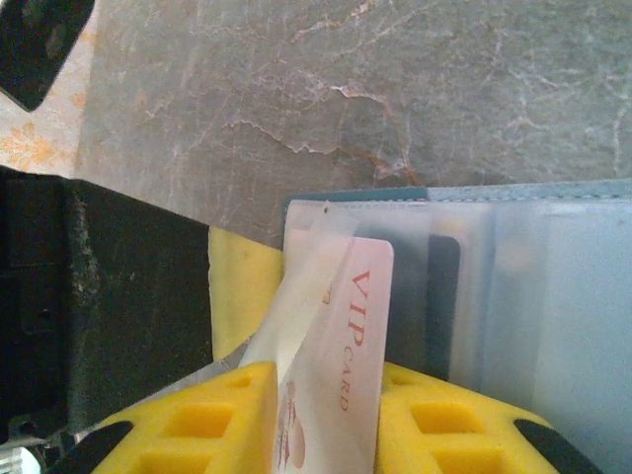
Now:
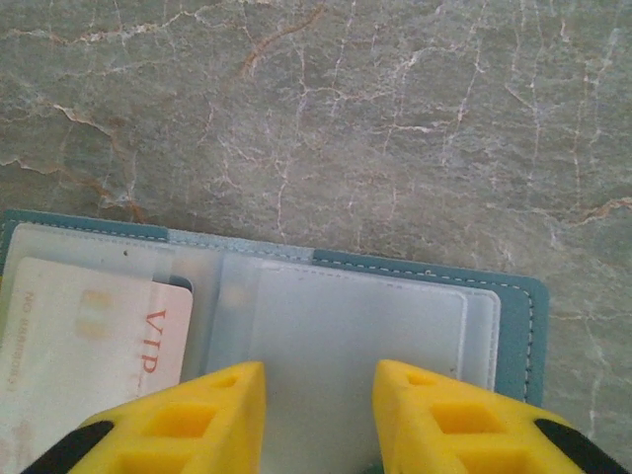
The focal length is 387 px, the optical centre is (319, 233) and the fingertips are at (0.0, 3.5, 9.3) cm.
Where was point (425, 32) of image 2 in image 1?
out of view
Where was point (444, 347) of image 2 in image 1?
out of view
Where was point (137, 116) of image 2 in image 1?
[409, 73]
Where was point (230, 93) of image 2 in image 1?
[524, 7]
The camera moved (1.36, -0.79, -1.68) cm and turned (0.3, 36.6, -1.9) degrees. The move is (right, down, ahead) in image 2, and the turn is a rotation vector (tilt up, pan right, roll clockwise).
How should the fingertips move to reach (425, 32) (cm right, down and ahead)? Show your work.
Same point in image 1: out of view, so can't triangulate
Estimated depth ≈ 10.4 cm
Right of the camera = (x - centre x) × depth / focal length = (425 - 319) × 10.4 / 387 = 2.8 cm
Down from the camera = (y - centre y) × depth / focal length = (32 - 233) × 10.4 / 387 = -5.4 cm
From the fingertips = (right, down, depth) - fingertips = (2.8, -5.4, 10.4) - (0.0, 3.5, 9.3) = (2.8, -8.9, 1.1) cm
Between the fingers? no
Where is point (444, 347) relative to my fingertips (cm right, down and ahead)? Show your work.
Same point in image 1: out of view, so can't triangulate
Estimated depth ≈ 9.5 cm
Right of the camera = (x - centre x) × depth / focal length = (444 - 319) × 9.5 / 387 = 3.1 cm
Down from the camera = (y - centre y) × depth / focal length = (347 - 233) × 9.5 / 387 = 2.8 cm
From the fingertips = (right, down, depth) - fingertips = (3.1, 2.8, 9.5) - (0.0, 3.5, 9.3) = (3.1, -0.7, 0.2) cm
Between the fingers? maybe
